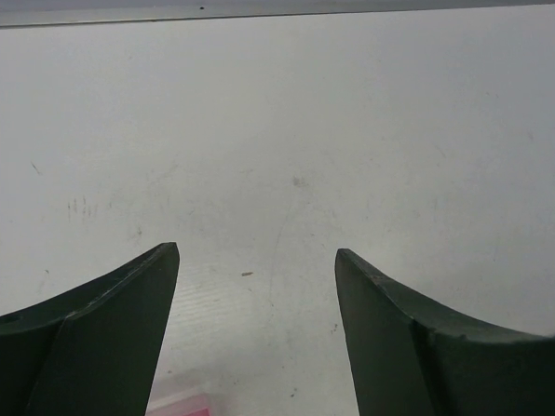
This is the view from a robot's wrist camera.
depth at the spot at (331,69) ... 0.52 meters
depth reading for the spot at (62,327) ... 0.07 meters
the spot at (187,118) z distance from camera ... 0.45 meters
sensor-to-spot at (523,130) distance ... 0.56 meters
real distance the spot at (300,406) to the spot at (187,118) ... 0.35 meters
